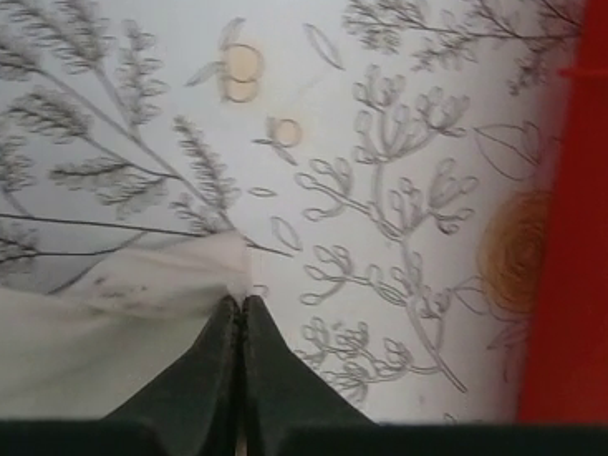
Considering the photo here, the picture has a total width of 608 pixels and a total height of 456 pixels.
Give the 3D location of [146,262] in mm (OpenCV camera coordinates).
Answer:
(-37, 8, 152)

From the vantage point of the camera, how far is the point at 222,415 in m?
0.082

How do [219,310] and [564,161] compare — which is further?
[564,161]

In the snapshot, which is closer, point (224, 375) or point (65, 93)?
point (224, 375)

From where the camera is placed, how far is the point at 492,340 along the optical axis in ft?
0.674

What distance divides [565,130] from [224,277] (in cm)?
10.8

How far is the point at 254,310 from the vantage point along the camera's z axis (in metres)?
0.133

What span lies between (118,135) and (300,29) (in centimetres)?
5.1

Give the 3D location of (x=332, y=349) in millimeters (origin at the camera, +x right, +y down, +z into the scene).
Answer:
(7, 33, 182)

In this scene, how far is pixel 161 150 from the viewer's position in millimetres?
150

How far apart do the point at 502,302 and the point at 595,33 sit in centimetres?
8.0

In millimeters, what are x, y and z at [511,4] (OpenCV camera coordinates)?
(56, -61, 181)

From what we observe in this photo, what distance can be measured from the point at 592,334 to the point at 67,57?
0.149 metres

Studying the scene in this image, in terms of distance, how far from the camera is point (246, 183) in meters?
0.160

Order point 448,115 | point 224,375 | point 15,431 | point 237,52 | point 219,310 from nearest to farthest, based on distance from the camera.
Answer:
point 15,431, point 224,375, point 219,310, point 237,52, point 448,115

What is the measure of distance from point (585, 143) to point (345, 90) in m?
0.070

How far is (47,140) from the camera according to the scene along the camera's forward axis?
139 millimetres

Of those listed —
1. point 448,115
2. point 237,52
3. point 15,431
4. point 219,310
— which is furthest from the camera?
point 448,115

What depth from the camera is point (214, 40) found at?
0.149m

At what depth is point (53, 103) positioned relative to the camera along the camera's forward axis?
137 mm

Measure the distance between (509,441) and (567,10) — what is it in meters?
0.182

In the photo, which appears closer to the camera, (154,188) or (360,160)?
(154,188)

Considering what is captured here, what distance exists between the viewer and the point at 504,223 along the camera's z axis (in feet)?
0.646
